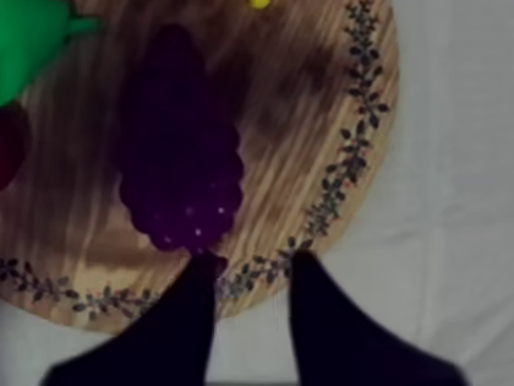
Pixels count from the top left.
From the lens, the grapes are about 21.9 centimeters away.
Along its longest axis, one of the grapes measures 10.9 centimeters.
The real width of one of the grapes is roughly 5.9 centimeters.
